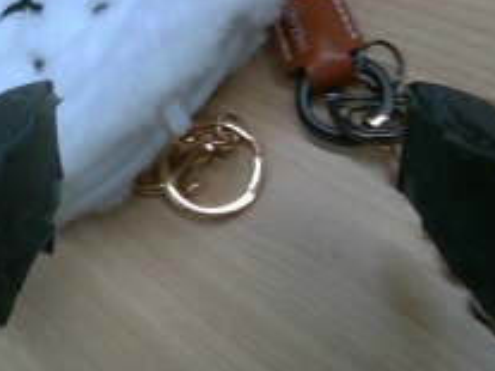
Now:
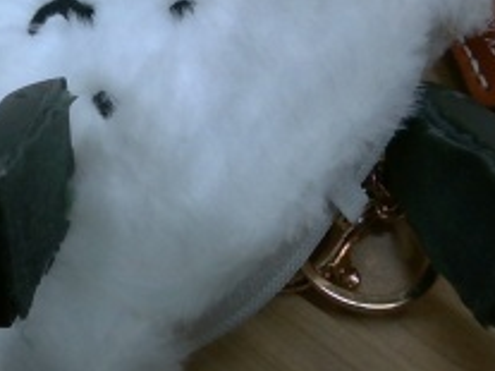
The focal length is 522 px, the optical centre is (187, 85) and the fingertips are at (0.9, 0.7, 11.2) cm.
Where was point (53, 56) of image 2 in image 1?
[11, 34]
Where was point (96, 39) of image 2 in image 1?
[41, 24]
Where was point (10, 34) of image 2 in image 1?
out of view
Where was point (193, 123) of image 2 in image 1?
[89, 68]
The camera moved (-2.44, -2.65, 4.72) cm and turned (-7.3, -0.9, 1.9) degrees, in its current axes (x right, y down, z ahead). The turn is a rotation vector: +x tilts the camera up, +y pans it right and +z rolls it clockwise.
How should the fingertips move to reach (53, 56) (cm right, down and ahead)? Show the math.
Match in image 1: (11, 34)
Lens distortion: small
Without the rotation = (11, 34) rotated by (7.3, 0.9, -1.9) degrees = (14, -28)
Shift in y = -28 - 56 = -84 px
Pixels from centre = -28 - 85 = -113 px
Depth = (focal length * move down - pixels from centre * move ahead) / shift = (522 * (-2.65) - (-113) * 4.72) / (-84) = (-1383.3 - (-533.36)) / (-84) = -849.94 / (-84) = 10.1 cm
Right of the camera = (x - centre x) * depth / focal length = (53 - 187) * 10.1 / 522 = -2.6 cm
Down from the camera = (y - centre y) * depth / focal length = (56 - 85) * 10.1 / 522 = -0.6 cm
From the fingertips = (right, down, depth) - fingertips = (-2.6, -0.6, 10.1) - (0.9, 0.7, 11.2) = (-3.5, -1.3, -1.1) cm
Would the fingertips close on that exact spot? maybe
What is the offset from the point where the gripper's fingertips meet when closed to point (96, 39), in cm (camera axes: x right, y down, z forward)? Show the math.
Match in image 1: (41, 24)
Lens distortion: small
Without the rotation = (41, 24) rotated by (7.3, 0.9, -1.9) degrees = (44, -39)
Shift in y = -39 - 39 = -78 px
Pixels from centre = -39 - 85 = -124 px
Depth = (focal length * move down - pixels from centre * move ahead) / shift = (522 * (-2.65) - (-124) * 4.72) / (-78) = (-1383.3 - (-585.28)) / (-78) = -798.02 / (-78) = 10.2 cm
Right of the camera = (x - centre x) * depth / focal length = (96 - 187) * 10.2 / 522 = -1.8 cm
Down from the camera = (y - centre y) * depth / focal length = (39 - 85) * 10.2 / 522 = -0.9 cm
From the fingertips = (right, down, depth) - fingertips = (-1.8, -0.9, 10.2) - (0.9, 0.7, 11.2) = (-2.7, -1.6, -1.0) cm
Would the fingertips close on that exact spot? maybe
